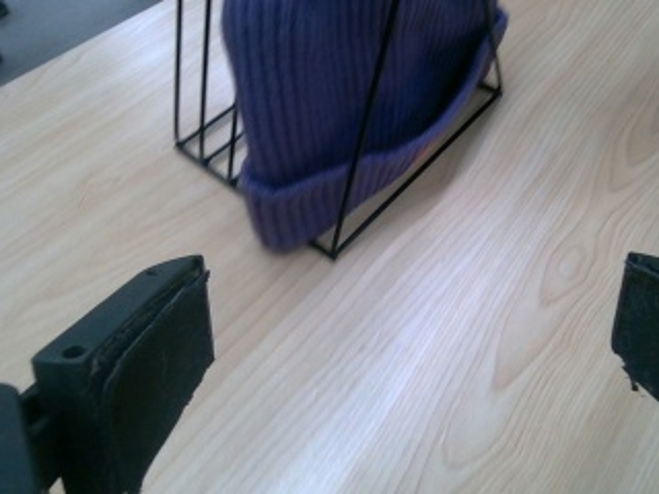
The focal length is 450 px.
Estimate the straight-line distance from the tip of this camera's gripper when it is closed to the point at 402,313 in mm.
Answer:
133

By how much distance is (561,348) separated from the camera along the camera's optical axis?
21.7 centimetres

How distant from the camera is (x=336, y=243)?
25.9cm

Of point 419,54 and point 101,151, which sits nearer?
point 419,54

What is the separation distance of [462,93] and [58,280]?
269 mm

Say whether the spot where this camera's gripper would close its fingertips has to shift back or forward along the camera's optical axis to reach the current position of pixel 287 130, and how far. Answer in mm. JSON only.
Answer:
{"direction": "forward", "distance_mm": 98}

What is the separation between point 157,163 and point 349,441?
0.236 meters

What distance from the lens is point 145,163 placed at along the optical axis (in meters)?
0.333

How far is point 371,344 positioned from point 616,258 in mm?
148

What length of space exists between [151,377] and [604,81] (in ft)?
1.241

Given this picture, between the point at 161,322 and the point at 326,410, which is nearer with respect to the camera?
the point at 161,322

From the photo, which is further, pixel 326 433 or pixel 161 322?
pixel 326 433

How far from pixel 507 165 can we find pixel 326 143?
13.6 centimetres

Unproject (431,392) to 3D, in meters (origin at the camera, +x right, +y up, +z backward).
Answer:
(0.050, -0.071, -0.214)

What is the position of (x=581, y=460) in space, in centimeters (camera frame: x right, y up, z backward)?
(11.1, -9.4, -18.8)

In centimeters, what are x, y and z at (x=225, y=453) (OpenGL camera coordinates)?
(-4.8, -9.7, -21.2)

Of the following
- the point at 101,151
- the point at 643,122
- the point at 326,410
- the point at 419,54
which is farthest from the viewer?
the point at 101,151

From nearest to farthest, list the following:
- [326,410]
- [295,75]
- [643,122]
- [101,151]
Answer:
[295,75] → [326,410] → [643,122] → [101,151]

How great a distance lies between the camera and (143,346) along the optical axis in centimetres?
7.2

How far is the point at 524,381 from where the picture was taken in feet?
0.690

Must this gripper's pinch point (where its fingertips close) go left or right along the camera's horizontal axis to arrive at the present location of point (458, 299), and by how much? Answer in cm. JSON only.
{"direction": "right", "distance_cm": 5.3}

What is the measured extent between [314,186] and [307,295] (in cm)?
6.3

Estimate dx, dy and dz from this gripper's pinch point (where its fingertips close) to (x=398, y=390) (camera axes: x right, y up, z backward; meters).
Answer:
(0.016, -0.063, -0.105)

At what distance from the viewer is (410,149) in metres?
0.244

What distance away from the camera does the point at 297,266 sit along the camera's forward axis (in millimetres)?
266

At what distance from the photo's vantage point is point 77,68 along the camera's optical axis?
416 mm

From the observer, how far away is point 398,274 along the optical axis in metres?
0.254
